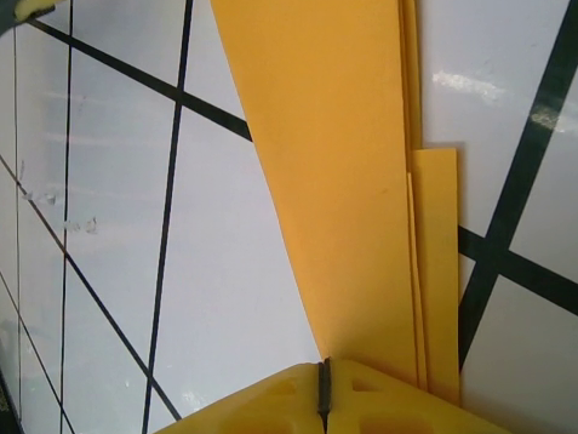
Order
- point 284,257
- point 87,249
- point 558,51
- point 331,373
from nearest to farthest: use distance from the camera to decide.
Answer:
point 558,51, point 331,373, point 284,257, point 87,249

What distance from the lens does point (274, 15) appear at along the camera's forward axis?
3.77 inches

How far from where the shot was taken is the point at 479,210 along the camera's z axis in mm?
70

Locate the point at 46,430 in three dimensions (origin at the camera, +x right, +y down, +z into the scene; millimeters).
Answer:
(-158, 140, 320)

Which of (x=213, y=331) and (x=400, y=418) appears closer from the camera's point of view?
(x=400, y=418)

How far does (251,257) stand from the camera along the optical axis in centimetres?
11.8

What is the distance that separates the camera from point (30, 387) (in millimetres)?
344

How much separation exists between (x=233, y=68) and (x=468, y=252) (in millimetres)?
67

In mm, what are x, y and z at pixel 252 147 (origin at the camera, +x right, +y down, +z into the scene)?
(-8, -16, 113)

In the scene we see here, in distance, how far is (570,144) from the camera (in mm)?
60

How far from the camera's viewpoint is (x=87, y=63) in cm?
19.1

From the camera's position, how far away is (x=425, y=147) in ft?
0.251

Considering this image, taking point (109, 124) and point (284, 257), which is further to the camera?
point (109, 124)

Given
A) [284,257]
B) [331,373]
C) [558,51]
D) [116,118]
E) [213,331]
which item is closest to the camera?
[558,51]

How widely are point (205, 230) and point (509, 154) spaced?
0.288 ft

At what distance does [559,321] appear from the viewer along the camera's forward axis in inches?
2.47

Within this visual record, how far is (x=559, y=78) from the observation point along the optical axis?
6.0cm

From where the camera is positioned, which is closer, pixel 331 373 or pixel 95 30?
pixel 331 373

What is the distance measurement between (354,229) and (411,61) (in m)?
0.030

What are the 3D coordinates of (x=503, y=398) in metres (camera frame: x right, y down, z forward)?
(0.032, 0.027, 0.070)

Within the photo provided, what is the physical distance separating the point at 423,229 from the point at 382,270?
0.036ft

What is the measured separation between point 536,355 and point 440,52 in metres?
0.047
